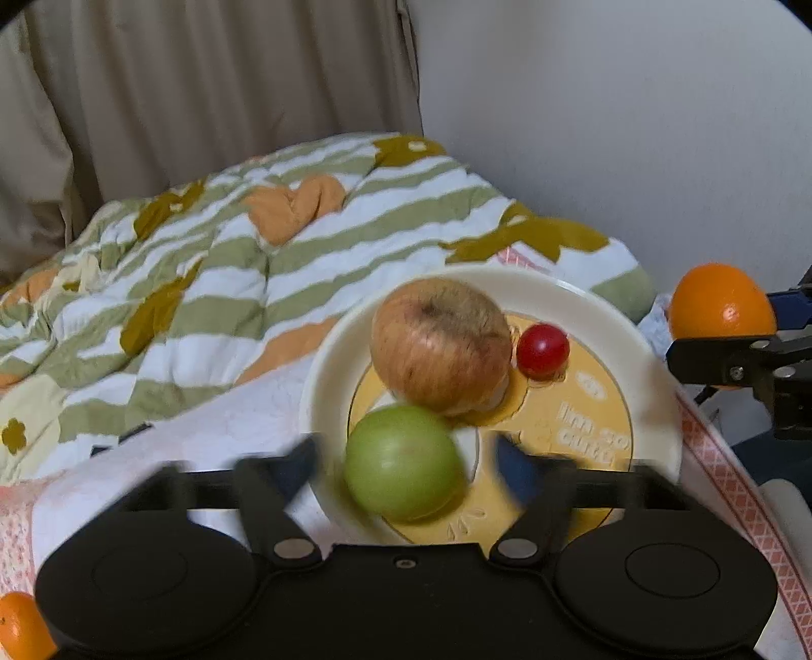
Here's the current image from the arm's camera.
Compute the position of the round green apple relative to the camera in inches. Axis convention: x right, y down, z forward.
(0.0, 1.8, 5.7)

